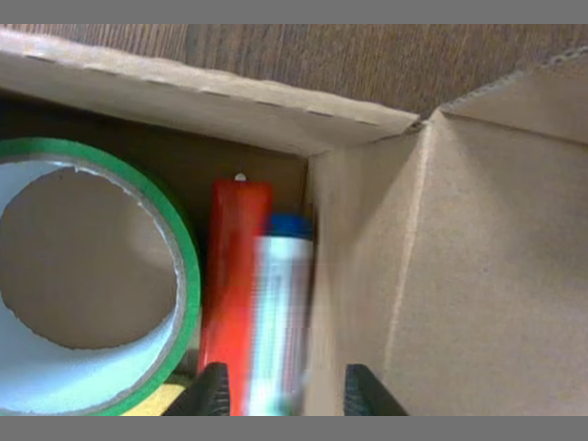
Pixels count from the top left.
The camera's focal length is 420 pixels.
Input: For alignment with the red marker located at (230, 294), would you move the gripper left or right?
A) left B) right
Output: A)
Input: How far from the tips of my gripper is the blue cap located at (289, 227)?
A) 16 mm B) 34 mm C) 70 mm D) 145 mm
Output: C)
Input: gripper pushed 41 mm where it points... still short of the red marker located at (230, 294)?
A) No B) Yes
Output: B)
